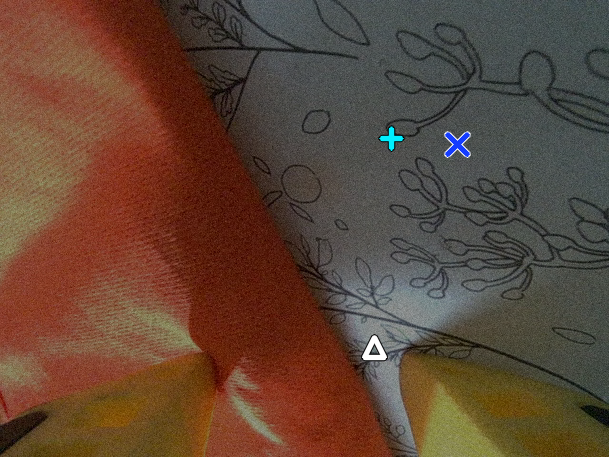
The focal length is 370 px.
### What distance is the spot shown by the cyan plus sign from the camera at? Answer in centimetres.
Depth: 6.4 centimetres.

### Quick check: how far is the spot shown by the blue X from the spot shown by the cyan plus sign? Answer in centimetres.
Straight line: 1.1 centimetres.

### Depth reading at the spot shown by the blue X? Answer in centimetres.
Somewhere near 6.0 centimetres.

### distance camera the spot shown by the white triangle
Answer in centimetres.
It's about 9.2 centimetres away.

